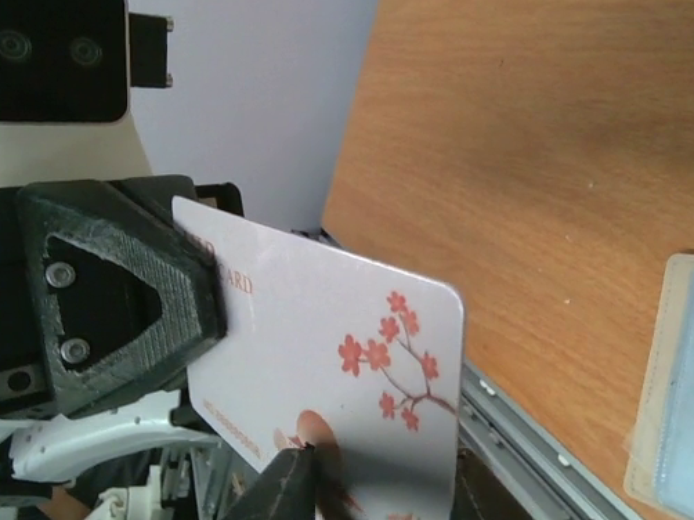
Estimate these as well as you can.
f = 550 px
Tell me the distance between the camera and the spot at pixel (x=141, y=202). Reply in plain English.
The distance between the lens and the spot at pixel (x=141, y=202) is 15.1 centimeters.
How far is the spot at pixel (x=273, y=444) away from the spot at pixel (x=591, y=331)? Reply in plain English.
From the spot at pixel (x=273, y=444) to the spot at pixel (x=591, y=331) it is 20.3 centimeters.
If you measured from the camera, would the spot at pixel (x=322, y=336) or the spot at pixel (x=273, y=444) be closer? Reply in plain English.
Looking at the spot at pixel (x=322, y=336) and the spot at pixel (x=273, y=444), what sits nearer the lens is the spot at pixel (x=322, y=336).
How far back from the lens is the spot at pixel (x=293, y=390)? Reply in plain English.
Judging by eye, the spot at pixel (x=293, y=390) is 9.5 centimeters from the camera.
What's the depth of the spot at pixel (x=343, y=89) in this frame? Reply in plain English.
From the lens, the spot at pixel (x=343, y=89) is about 66.1 centimeters away.
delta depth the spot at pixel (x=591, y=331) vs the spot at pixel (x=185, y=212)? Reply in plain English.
Compared with the spot at pixel (x=185, y=212), the spot at pixel (x=591, y=331) is farther from the lens by 14.0 centimeters.
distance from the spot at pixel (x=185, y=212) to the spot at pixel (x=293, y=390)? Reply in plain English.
The spot at pixel (x=185, y=212) and the spot at pixel (x=293, y=390) sit about 4.7 centimeters from each other.
